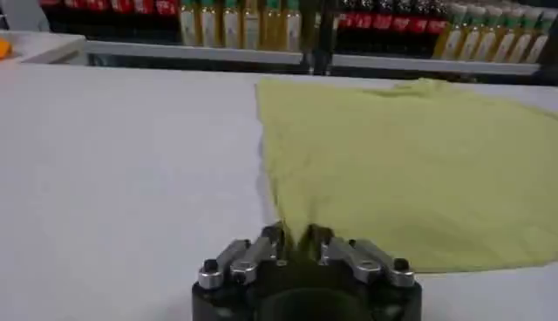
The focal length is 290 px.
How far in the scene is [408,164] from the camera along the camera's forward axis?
32.7 centimetres

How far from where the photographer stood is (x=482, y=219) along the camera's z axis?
0.269 metres

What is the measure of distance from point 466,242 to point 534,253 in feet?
0.179

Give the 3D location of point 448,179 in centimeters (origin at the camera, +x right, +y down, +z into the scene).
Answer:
(18.1, 1.6, 30.7)

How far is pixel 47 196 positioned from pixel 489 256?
1.271 feet

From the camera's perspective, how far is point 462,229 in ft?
0.852

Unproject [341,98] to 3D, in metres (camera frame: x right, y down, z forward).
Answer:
(0.100, -0.108, 0.469)

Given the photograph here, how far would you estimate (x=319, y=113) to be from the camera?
0.420 m

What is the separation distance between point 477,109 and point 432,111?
0.092 meters

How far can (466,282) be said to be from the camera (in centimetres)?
22.0

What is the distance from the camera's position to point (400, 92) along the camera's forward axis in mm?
520

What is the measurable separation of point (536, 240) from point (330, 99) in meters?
0.307

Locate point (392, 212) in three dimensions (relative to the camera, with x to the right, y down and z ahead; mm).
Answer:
(105, 45, 267)

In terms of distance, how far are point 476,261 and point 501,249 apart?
3.1cm

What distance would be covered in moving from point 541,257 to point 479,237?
45 mm

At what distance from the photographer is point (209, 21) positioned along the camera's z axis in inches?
35.15

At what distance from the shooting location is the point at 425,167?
325 mm

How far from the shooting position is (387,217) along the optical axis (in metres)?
0.260
